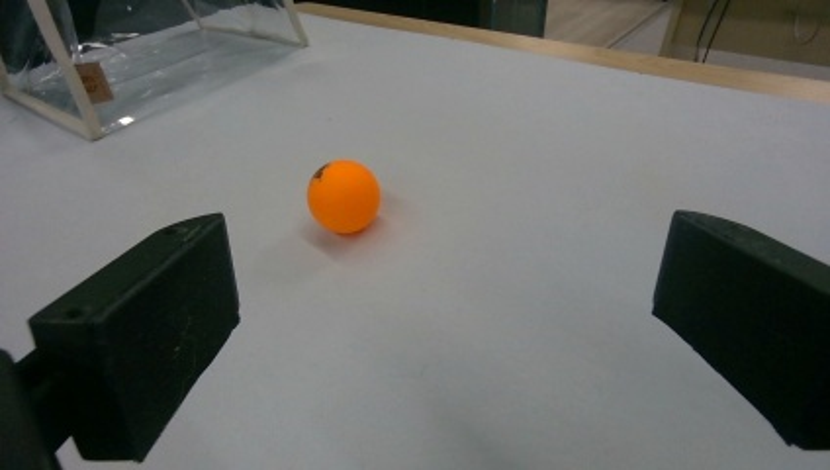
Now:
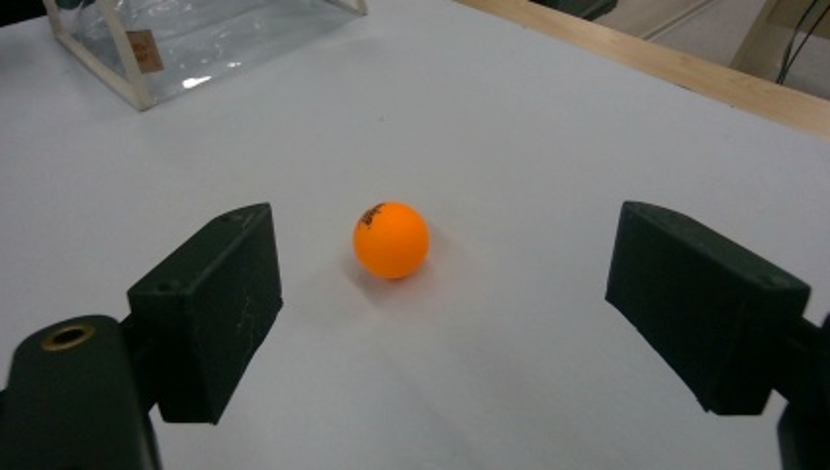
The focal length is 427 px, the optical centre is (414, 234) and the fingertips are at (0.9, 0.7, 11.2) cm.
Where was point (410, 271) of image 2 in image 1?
[365, 224]
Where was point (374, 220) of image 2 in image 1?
[325, 173]
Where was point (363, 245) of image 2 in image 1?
[315, 197]
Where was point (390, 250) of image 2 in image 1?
[342, 198]
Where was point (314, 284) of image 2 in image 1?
[274, 252]
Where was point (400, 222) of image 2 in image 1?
[350, 174]
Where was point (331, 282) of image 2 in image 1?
[291, 247]
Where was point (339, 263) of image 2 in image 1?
[298, 230]
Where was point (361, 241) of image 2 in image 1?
[313, 194]
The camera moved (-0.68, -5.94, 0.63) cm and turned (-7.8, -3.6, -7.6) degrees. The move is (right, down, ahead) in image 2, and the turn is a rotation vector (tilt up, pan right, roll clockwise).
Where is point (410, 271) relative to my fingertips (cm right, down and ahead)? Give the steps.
In image 1: (365, 224)
Lens distortion: small
With the camera's turn undone = (365, 224) rotated by (7.8, 3.6, 7.6) degrees = (397, 161)
Parallax in y = 161 − 271 = -110 px
Pixels from centre = 161 − 234 = -73 px
Depth = (focal length × move down − pixels from centre × move ahead) / parallax = (427 × (-5.94) − (-73) × 0.63) / (-110) = (-2536.38 − (-45.99)) / (-110) = -2490.39 / (-110) = 22.6 cm
Right of the camera = (x − centre x) × depth / focal length = (410 − 414) × 22.6 / 427 = -0.2 cm
Down from the camera = (y − centre y) × depth / focal length = (271 − 234) × 22.6 / 427 = 2.0 cm
Offset = (right, down, depth) − fingertips = (-0.2, 2.0, 22.6) − (0.9, 0.7, 11.2) = (-1.1, 1.3, 11.4) cm
Is that point where the fingertips would close? no
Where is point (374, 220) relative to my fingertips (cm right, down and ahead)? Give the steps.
In image 1: (325, 173)
Lens distortion: small
With the camera's turn undone = (325, 173) rotated by (7.8, 3.6, 7.6) degrees = (363, 103)
Parallax in y = 103 − 220 = -117 px
Pixels from centre = 103 − 234 = -131 px
Depth = (focal length × move down − pixels from centre × move ahead) / parallax = (427 × (-5.94) − (-131) × 0.63) / (-117) = (-2536.38 − (-82.53)) / (-117) = -2453.85 / (-117) = 21.0 cm
Right of the camera = (x − centre x) × depth / focal length = (374 − 414) × 21.0 / 427 = -2.0 cm
Down from the camera = (y − centre y) × depth / focal length = (220 − 234) × 21.0 / 427 = -0.7 cm
Offset = (right, down, depth) − fingertips = (-2.0, -0.7, 21.0) − (0.9, 0.7, 11.2) = (-2.9, -1.4, 9.8) cm
Is that point where the fingertips would close? no
